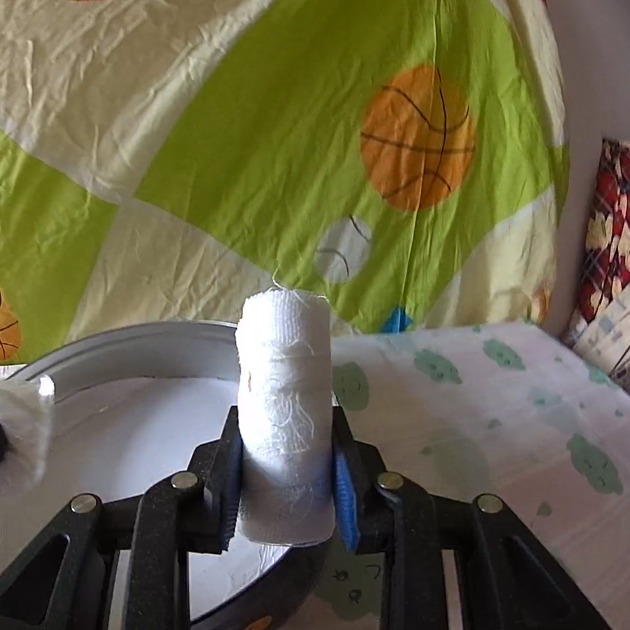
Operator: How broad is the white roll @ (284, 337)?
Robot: 28 millimeters
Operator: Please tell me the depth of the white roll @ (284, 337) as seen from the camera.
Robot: 97 millimeters
